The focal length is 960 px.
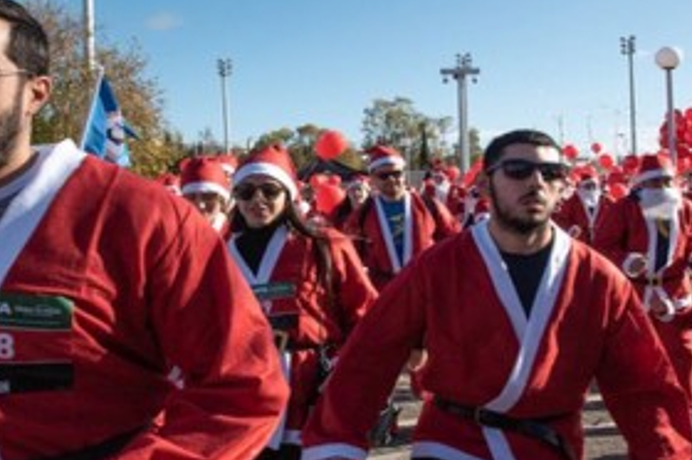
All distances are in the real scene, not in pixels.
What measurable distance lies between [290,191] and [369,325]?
4.47 ft

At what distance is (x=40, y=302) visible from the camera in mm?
1826

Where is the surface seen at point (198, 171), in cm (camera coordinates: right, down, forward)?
(-83, -33, 535)

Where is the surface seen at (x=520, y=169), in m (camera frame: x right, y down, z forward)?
(0.57, -0.20, 3.18)

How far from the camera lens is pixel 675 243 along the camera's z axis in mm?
7412

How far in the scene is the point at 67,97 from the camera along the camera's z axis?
20364 mm

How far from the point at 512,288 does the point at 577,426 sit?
50 centimetres

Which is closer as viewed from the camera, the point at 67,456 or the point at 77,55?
the point at 67,456

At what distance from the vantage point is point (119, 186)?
6.49 ft

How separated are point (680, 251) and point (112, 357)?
6.30m

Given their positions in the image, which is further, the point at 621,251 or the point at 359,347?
the point at 621,251

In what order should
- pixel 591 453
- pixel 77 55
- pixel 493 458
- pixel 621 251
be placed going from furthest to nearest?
pixel 77 55 > pixel 621 251 > pixel 591 453 > pixel 493 458

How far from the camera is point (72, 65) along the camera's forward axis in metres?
21.6

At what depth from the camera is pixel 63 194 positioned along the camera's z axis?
193 cm

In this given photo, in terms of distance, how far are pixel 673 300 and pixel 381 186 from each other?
9.24 feet

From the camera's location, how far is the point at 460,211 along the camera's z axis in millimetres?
17597

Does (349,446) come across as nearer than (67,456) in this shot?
No

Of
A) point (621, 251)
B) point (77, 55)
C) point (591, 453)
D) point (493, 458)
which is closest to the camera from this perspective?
point (493, 458)

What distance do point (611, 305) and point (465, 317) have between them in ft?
1.55

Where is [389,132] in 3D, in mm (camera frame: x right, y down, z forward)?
(3280, -7543, 74341)

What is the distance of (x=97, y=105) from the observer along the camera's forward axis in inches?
315

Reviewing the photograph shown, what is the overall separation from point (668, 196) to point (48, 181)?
624cm

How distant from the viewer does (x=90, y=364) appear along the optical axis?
6.10 ft
